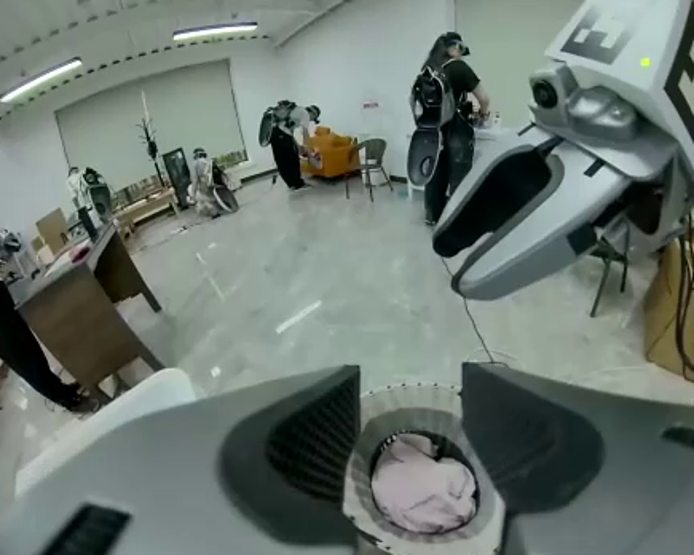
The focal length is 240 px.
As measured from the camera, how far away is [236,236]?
2634mm

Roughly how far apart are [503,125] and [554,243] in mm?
2805

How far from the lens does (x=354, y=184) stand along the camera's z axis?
133.60 inches

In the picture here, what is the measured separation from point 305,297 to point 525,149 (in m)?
1.56

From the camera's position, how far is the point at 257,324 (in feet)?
4.93

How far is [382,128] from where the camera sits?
2.94 metres

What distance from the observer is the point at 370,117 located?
2.85 meters

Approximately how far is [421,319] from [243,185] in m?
4.73

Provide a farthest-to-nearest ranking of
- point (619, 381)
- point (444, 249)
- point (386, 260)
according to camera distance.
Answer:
point (386, 260)
point (619, 381)
point (444, 249)

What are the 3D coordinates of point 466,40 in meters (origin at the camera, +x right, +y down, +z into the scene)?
(1.101, -2.499, 1.597)

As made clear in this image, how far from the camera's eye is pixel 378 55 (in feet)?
7.78

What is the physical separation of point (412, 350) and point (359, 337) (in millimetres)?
285

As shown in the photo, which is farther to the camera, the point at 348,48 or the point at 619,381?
the point at 348,48

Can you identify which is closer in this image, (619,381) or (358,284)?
(619,381)

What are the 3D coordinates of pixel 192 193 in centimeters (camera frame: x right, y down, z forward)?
(-243.4, -120.3, 344.7)

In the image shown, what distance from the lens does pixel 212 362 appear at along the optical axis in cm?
132.4

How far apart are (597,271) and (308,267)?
7.001 ft

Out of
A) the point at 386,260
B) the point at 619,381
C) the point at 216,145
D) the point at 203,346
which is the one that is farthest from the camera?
the point at 216,145

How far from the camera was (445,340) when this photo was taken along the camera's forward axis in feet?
3.64

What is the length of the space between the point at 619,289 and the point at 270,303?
2.32 meters

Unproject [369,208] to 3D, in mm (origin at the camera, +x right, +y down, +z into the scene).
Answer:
(229, -765, 2585)

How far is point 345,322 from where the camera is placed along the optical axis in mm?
1365
